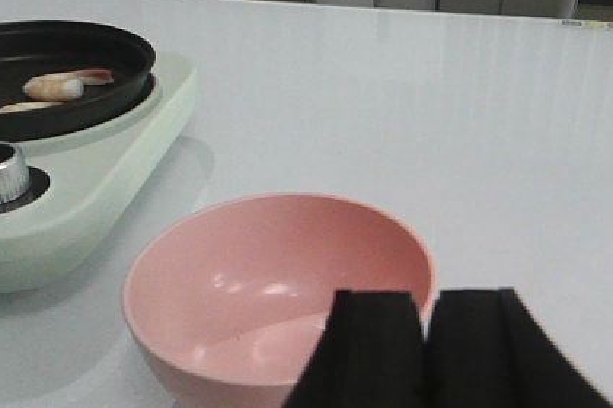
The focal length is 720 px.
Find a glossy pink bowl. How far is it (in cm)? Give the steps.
Position in the image: (278, 299)
Opposite edges: (154, 370), (386, 214)
Span in the image = √((386 - 154)² + (370 - 214)²) = 280 px
True span ≈ 13.0 cm
Distance = focal length × true span / span in the image = 720 × 13.0 / 280 = 33.4 cm
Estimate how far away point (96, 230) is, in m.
0.374
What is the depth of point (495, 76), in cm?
76.0
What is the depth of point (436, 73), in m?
0.756
